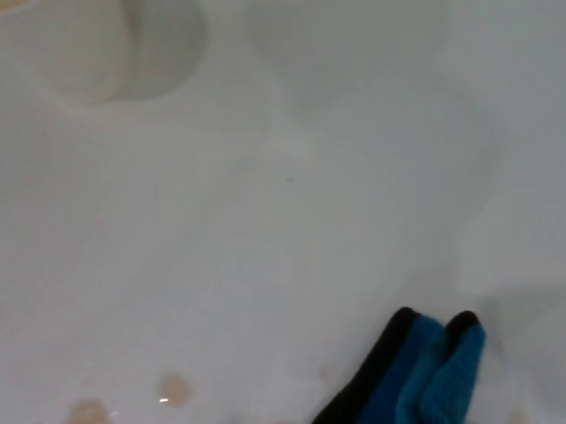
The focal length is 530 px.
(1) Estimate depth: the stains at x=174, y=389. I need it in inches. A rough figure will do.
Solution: 9in
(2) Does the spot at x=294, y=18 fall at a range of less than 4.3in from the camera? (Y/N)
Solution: N
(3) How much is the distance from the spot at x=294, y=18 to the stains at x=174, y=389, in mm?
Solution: 184mm
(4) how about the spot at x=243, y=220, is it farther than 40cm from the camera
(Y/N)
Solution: N
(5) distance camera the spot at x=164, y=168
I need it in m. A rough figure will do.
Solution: 0.26m
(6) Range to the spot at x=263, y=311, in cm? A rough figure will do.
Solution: 24cm
